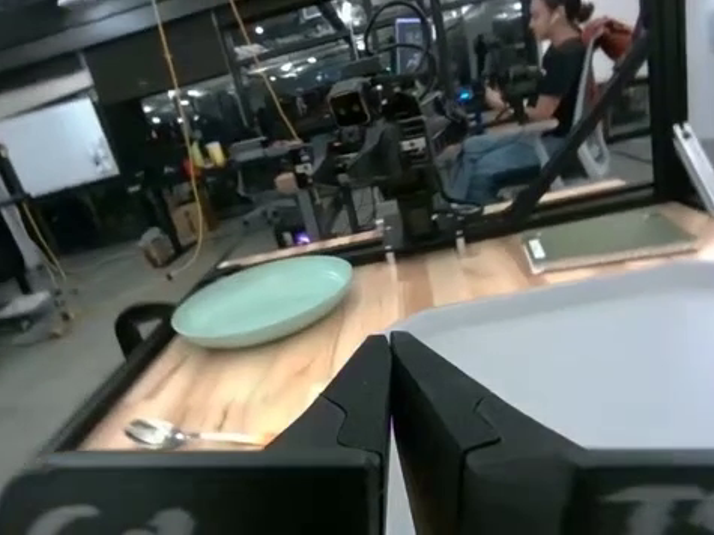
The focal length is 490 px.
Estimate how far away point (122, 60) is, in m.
4.36
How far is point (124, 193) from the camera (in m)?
4.74
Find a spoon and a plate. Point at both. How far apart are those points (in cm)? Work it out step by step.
Spoon: at (151, 432), depth ≈ 44.1 cm
Plate: at (265, 302), depth ≈ 72.1 cm
Offset in the image plane ≈ 11.6 cm
Depth offset = 72.1 - 44.1 = 28.0 cm
Total distance = √(offset in the image plane² + depth offset²) = √(11.6² + 28.0²) = 30.3 cm
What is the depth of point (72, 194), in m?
4.69
